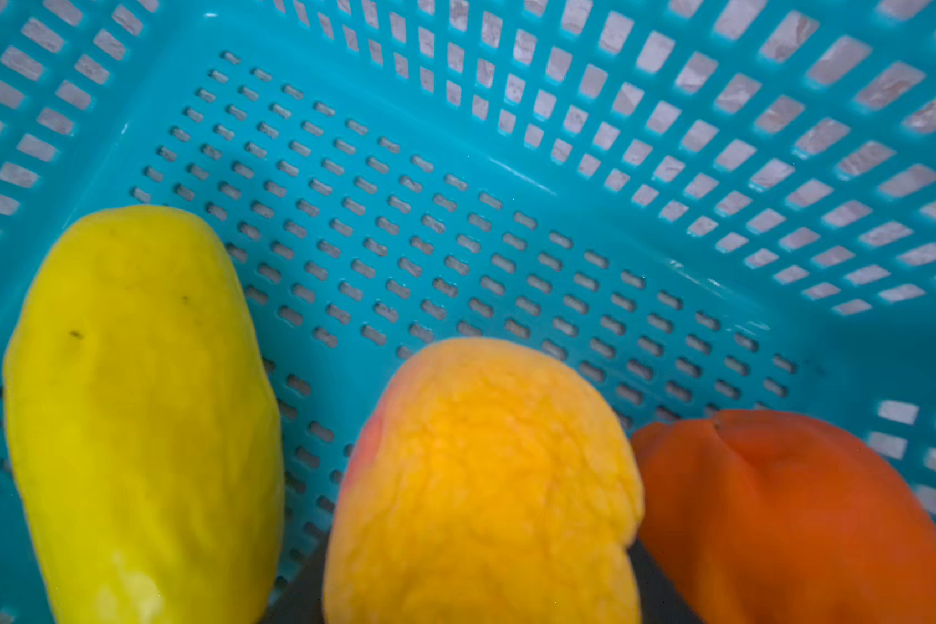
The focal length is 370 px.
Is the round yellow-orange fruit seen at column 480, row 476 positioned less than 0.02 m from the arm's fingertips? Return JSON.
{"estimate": false}

